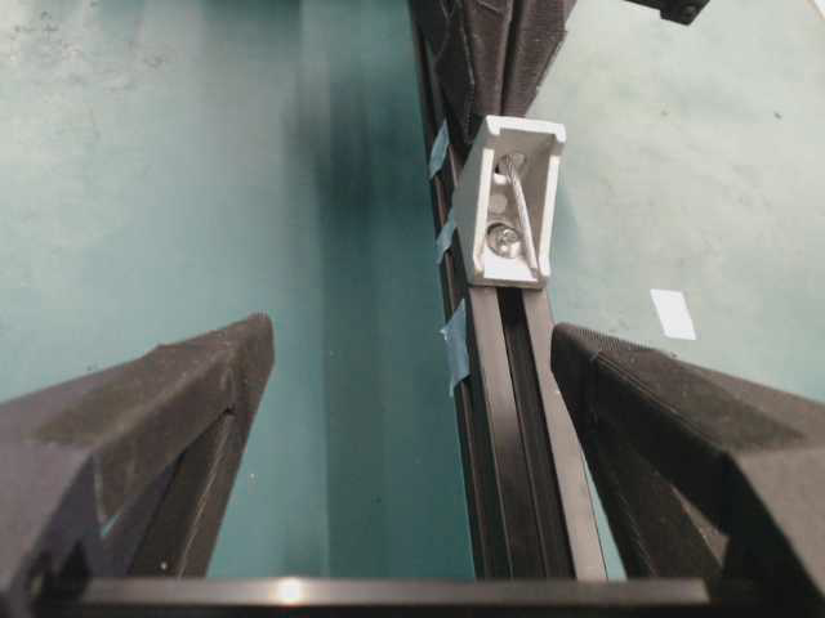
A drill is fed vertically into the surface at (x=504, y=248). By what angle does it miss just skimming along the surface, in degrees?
around 81 degrees
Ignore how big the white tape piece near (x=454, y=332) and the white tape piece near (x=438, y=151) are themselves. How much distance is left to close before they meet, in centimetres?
around 5 centimetres
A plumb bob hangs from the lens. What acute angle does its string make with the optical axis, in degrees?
around 39 degrees
